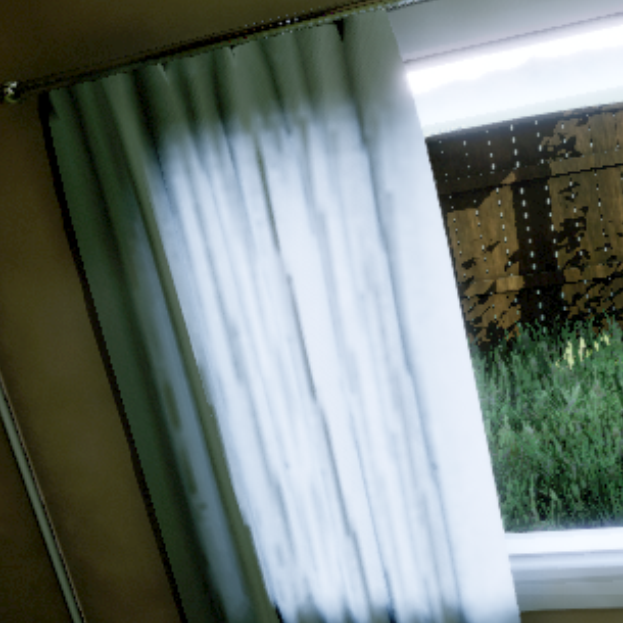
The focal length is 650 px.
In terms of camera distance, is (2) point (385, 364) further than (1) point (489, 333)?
No

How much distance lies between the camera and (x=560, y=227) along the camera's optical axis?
19.1 feet

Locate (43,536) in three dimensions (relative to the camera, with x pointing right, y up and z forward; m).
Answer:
(-0.70, -0.59, 1.91)

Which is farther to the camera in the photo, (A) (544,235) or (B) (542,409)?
(A) (544,235)

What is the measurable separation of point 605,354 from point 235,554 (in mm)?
4970

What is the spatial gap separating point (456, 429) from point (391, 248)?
0.43 metres

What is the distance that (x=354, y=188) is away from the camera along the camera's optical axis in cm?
132

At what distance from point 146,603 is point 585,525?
8.59 ft

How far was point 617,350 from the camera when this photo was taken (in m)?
5.57

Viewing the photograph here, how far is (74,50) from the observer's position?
4.77 ft

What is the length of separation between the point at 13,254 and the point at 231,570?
943mm

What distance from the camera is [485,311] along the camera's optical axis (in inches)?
248

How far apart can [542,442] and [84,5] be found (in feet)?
12.9

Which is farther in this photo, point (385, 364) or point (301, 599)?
point (301, 599)

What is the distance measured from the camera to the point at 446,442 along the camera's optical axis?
144cm

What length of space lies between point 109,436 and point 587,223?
202 inches

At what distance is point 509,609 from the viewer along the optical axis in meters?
1.54

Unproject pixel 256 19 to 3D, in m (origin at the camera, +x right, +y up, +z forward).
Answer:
(-0.11, 0.60, 1.32)

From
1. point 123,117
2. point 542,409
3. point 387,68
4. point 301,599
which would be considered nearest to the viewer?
point 387,68

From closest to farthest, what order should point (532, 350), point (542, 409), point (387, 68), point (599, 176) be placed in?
point (387, 68) → point (542, 409) → point (599, 176) → point (532, 350)

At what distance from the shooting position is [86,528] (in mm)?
1897

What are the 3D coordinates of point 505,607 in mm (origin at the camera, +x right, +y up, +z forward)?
(458, -677, 1539)

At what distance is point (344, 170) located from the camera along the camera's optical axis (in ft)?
4.31
